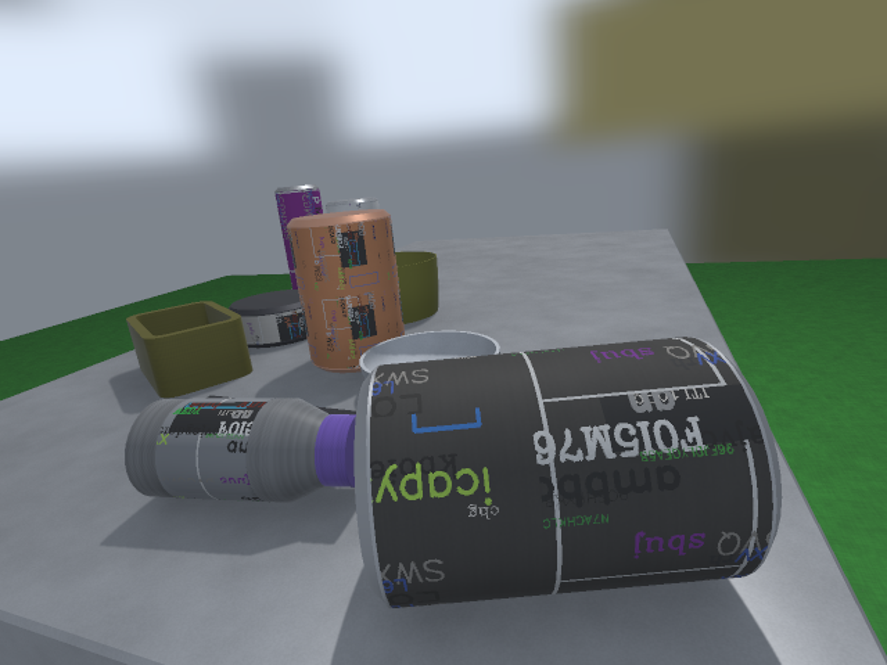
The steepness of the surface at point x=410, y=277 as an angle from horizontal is 88°.
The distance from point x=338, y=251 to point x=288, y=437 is 0.16 meters.
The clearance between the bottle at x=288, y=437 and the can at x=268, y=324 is 0.19 meters.
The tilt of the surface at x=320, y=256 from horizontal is 90°.
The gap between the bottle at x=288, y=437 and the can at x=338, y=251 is 0.11 meters.
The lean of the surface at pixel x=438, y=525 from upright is 14°.
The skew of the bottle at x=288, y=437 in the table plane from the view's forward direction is 78°.
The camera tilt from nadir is 73°.
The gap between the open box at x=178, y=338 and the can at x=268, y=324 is 0.01 meters.
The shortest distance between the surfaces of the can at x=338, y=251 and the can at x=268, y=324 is 0.04 meters.
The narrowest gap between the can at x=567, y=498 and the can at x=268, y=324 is 0.27 meters.
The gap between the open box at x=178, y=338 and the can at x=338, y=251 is 0.05 meters.
